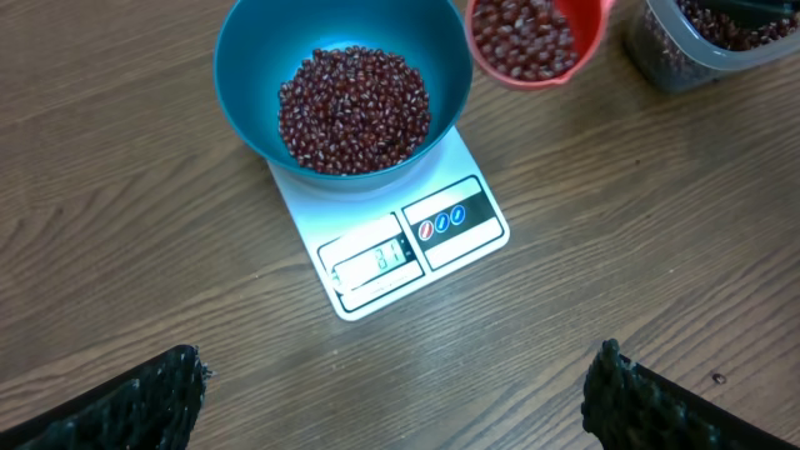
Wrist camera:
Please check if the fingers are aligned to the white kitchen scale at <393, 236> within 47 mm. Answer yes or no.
No.
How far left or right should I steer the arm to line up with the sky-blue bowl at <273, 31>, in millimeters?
Left: 95 mm.
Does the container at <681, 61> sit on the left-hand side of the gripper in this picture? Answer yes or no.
No.
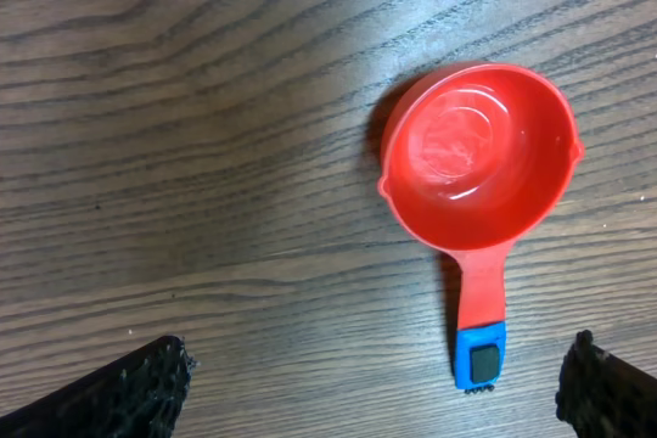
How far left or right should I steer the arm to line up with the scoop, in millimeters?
Right: 40 mm.
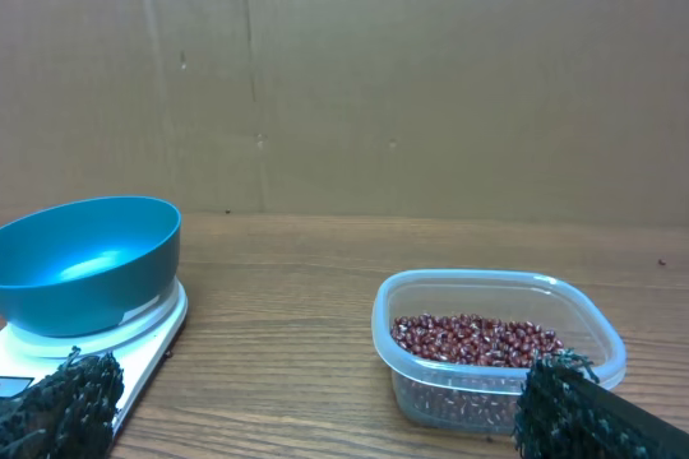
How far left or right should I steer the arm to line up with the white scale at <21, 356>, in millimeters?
Left: 249 mm.
